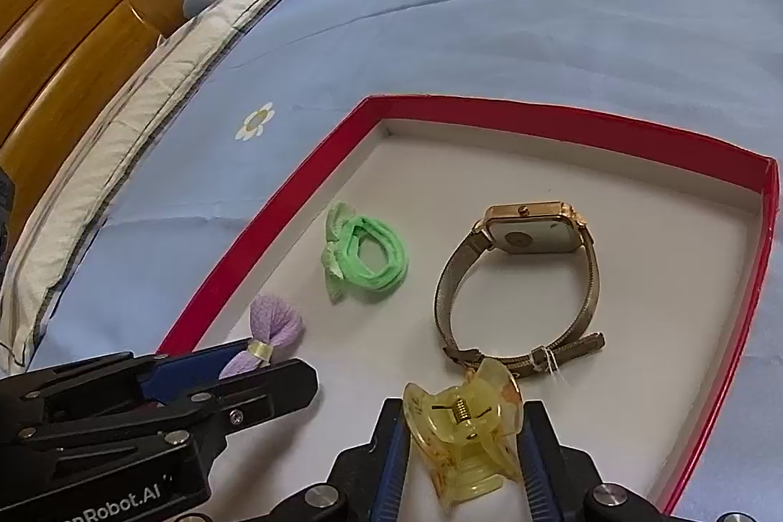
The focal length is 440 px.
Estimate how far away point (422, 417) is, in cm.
11.7
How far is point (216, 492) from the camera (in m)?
0.163
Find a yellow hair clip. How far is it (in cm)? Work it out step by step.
Position in the image: (465, 428)
Opposite edges: (420, 450), (522, 409)
Apparent size = √((522 − 420)² + (450 − 409)²) = 110 px
Real size ≈ 3.0 cm
Distance = focal length × real size / apparent size = 440 × 3.0 / 110 = 12.0 cm
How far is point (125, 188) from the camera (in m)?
0.436
